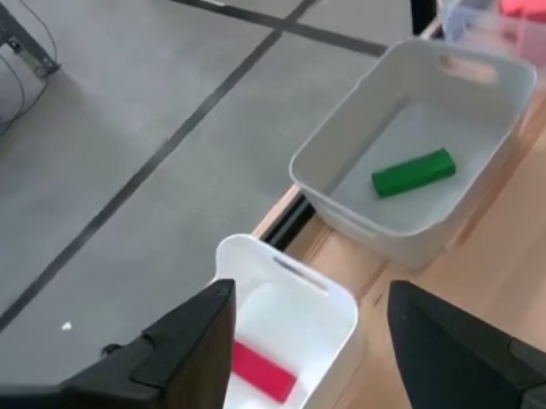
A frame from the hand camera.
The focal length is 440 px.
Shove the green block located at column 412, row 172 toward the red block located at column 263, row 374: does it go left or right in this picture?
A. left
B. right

A

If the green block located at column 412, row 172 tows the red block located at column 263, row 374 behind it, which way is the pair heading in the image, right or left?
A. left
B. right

B

